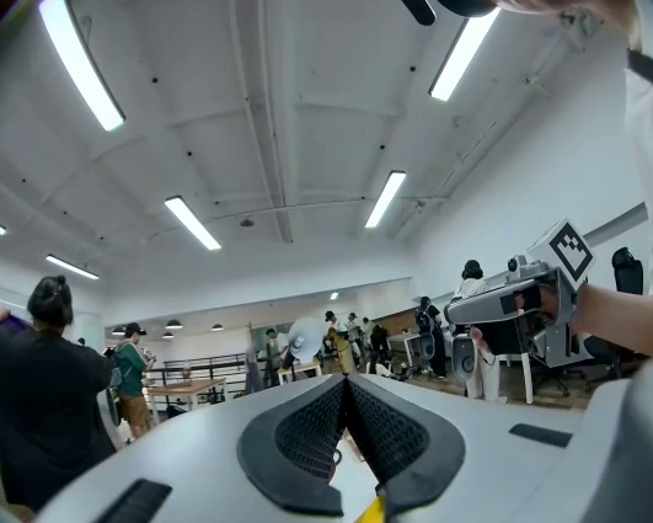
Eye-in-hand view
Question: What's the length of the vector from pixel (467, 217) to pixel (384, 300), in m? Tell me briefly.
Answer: The segment joining pixel (467, 217) and pixel (384, 300) has a length of 3.635 metres.

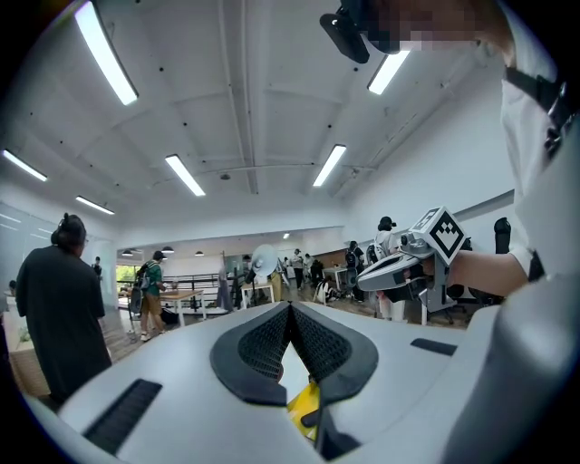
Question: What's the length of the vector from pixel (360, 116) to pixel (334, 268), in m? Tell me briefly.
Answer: The segment joining pixel (360, 116) and pixel (334, 268) has a length of 4.531 metres.

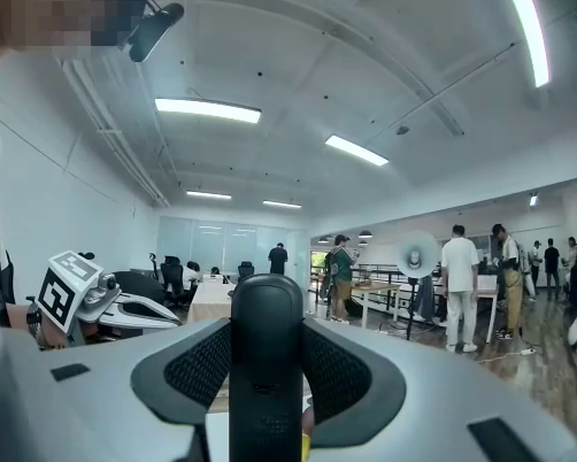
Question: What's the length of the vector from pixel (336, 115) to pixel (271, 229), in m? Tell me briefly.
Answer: The segment joining pixel (336, 115) and pixel (271, 229) has a length of 4.201 metres.

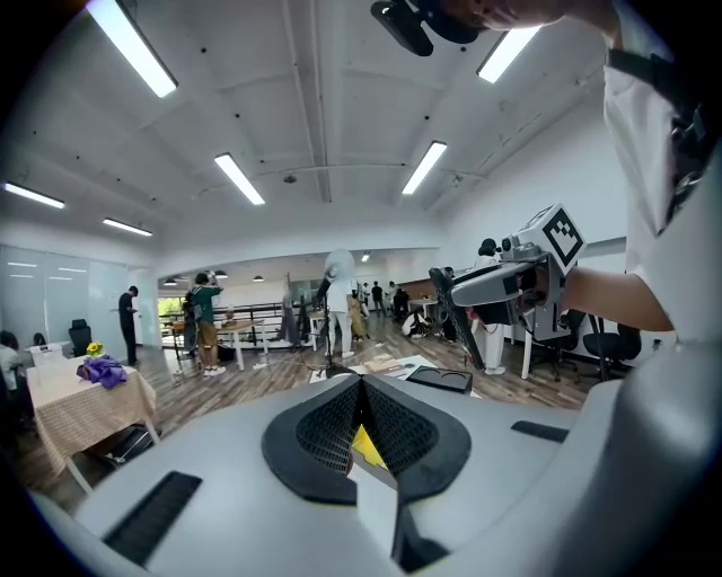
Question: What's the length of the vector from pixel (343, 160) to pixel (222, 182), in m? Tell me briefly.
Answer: The segment joining pixel (343, 160) and pixel (222, 182) has a length of 2.464 metres.

